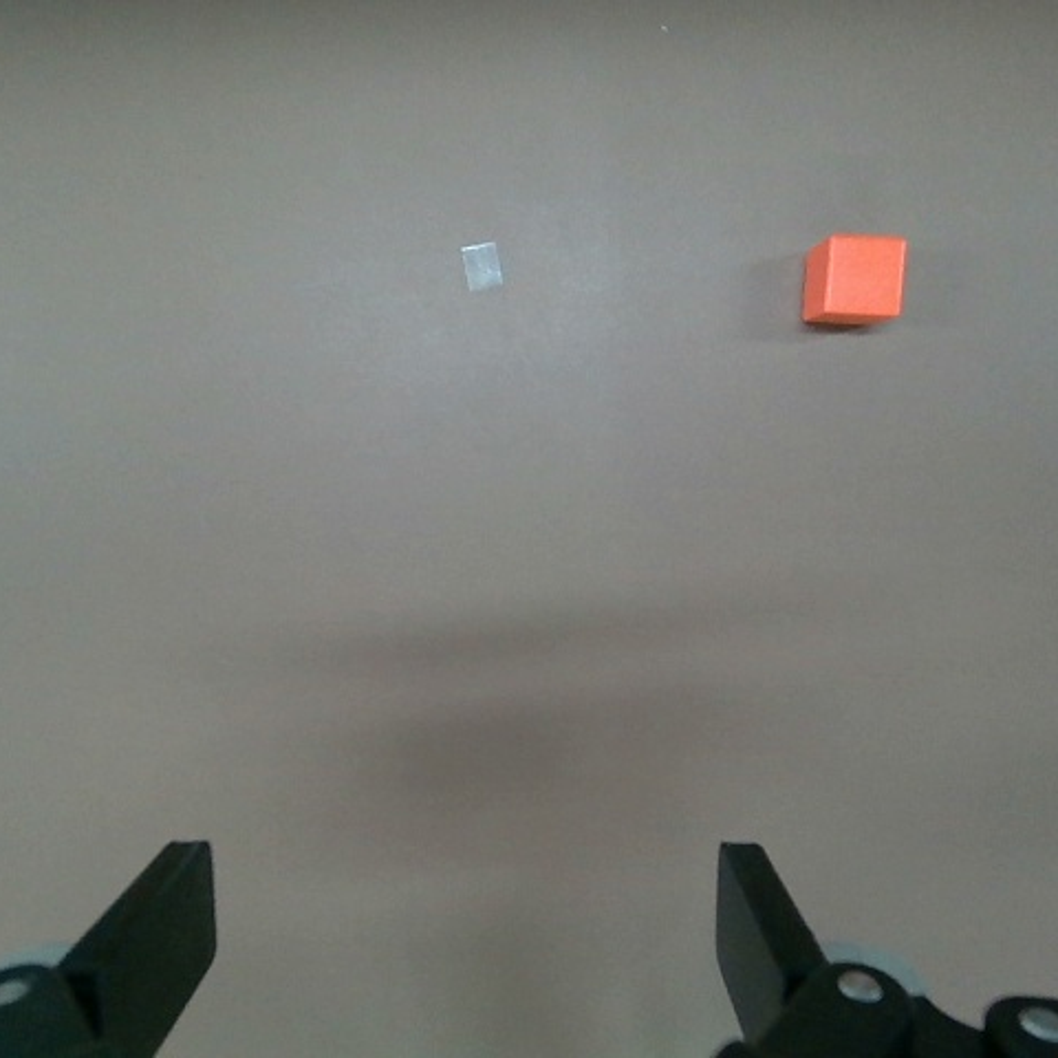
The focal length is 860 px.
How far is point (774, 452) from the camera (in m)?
0.601
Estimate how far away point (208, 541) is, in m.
0.614
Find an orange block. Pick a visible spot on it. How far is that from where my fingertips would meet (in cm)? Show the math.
Where the fingertips would meet: pixel (469, 861), depth ≈ 16.4 cm
Orange block: pixel (851, 270), depth ≈ 53.4 cm
Ahead = object depth - fingertip depth = 53.4 - 16.4 = 37.0 cm
Right of the fingertips ≈ 21.7 cm
Down from the fingertips ≈ -23.1 cm
Total distance = √(ahead² + right² + down²) = √(37.0² + 21.7² + (-23.1)²) = 48.7 cm
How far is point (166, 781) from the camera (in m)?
0.641
